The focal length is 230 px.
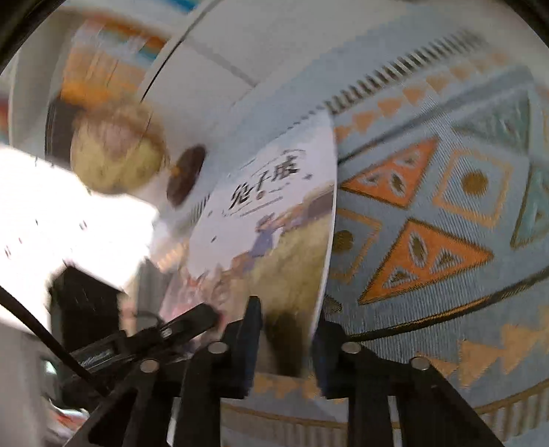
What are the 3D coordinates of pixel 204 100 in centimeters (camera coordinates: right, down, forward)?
(-13.9, -24.7, 39.4)

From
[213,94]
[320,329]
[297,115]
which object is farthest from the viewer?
[213,94]

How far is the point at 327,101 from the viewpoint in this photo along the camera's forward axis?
226 millimetres

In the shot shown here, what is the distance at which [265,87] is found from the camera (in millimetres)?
360

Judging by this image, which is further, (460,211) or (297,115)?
(297,115)

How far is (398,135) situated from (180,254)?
344 millimetres

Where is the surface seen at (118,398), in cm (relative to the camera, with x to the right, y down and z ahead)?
(-5.2, 5.5, 4.5)

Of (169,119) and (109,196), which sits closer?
(109,196)

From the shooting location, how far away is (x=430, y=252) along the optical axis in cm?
11.3

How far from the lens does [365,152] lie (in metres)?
0.170

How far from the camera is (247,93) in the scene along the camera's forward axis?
392 millimetres

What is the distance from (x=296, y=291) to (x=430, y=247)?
86 mm

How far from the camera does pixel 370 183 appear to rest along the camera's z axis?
158mm

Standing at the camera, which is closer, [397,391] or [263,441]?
[397,391]

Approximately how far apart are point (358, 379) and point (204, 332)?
0.426ft

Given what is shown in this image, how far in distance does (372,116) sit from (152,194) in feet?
2.028

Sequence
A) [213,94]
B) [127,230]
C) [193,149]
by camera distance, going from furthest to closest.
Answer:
[127,230] > [193,149] > [213,94]

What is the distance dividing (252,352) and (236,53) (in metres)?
0.427

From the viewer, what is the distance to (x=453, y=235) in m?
0.105

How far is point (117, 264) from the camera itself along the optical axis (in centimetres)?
138.4

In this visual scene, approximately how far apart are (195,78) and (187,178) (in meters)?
0.198

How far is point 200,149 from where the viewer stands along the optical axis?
43.6cm

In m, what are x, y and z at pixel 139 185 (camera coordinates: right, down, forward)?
(-0.233, -0.070, 0.344)
